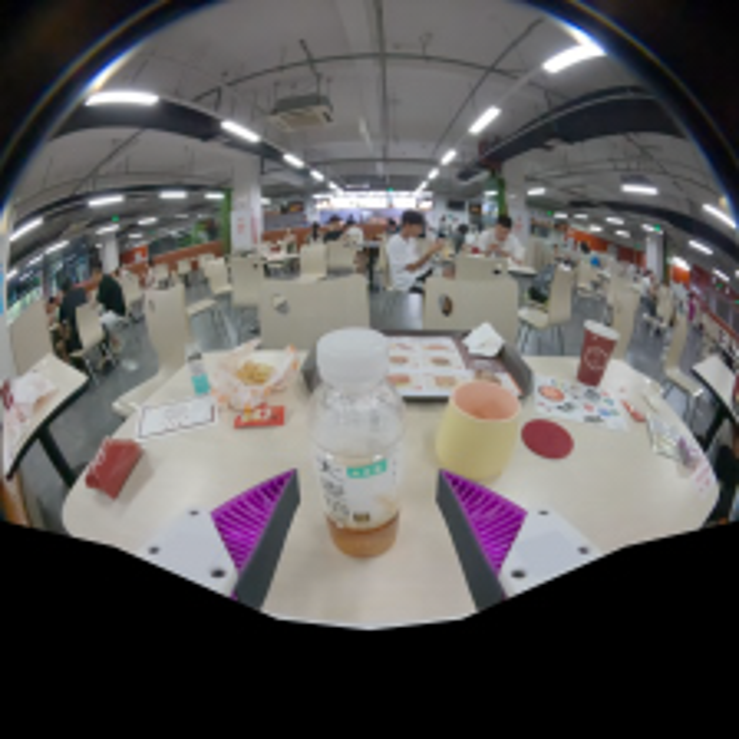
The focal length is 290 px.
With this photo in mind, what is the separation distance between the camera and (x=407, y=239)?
2.443m

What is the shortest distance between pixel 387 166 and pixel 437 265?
5754mm

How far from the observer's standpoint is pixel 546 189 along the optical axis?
5.330 meters

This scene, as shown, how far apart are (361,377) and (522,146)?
635.9 cm

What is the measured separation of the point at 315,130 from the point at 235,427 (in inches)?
246.16

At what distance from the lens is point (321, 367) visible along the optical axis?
0.155 m

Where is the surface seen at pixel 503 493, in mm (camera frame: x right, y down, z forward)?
(156, 146, 290)

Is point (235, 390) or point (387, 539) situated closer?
point (387, 539)

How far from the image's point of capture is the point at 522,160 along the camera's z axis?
4.704 metres

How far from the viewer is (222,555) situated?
0.067 metres

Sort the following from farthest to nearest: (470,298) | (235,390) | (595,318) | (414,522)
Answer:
(595,318)
(470,298)
(235,390)
(414,522)

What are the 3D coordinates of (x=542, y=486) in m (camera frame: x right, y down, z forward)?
(0.214, 0.146, 0.287)

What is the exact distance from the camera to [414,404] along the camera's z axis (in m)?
0.463

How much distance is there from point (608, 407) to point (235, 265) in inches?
95.38

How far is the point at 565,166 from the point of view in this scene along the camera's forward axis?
13.517ft

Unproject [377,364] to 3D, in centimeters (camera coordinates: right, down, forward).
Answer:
(0.4, -0.2, 15.4)

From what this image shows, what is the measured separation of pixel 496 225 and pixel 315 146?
5.118 m

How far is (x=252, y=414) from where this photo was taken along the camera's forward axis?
17.09 inches

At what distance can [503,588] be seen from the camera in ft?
0.185

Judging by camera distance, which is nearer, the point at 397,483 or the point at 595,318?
the point at 397,483

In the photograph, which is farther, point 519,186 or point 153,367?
point 519,186

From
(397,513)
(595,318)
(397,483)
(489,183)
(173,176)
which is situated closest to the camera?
(397,483)

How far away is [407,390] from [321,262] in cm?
339.1
